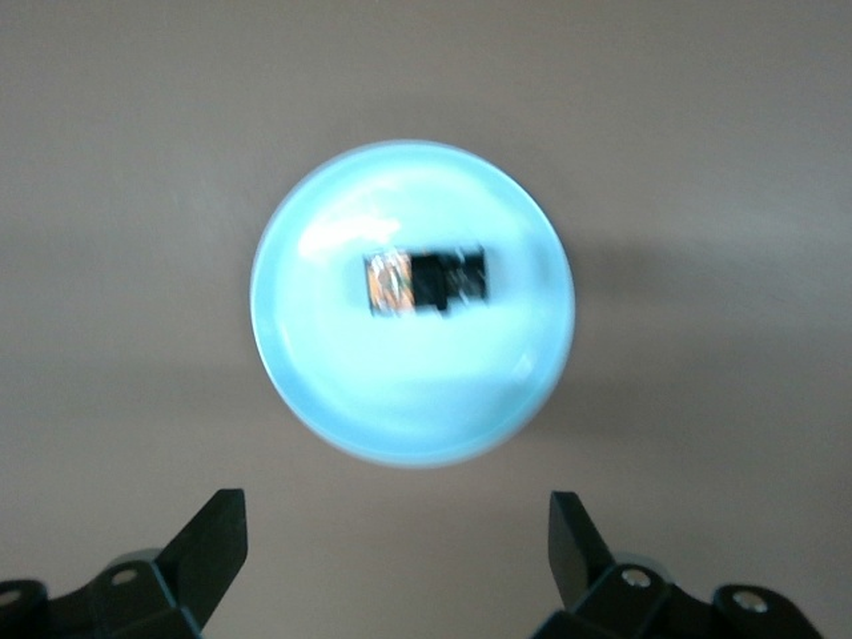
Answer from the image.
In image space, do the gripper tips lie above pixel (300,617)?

Yes.

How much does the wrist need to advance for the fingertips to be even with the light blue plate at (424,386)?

Around 15.5 centimeters to go.

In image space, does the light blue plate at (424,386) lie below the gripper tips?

No.

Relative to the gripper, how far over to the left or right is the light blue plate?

0.6 centimeters to the right, more or less.

